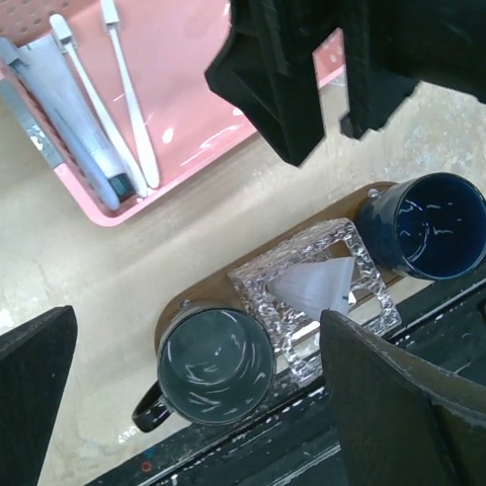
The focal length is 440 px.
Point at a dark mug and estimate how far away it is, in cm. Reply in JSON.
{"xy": [214, 349], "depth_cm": 37.2}
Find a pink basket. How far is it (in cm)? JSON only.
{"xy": [172, 29], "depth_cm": 43.7}
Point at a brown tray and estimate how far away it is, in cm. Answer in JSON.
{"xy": [214, 289], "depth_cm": 41.7}
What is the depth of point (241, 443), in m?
0.443
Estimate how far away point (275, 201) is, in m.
0.453
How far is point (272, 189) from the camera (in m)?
0.452
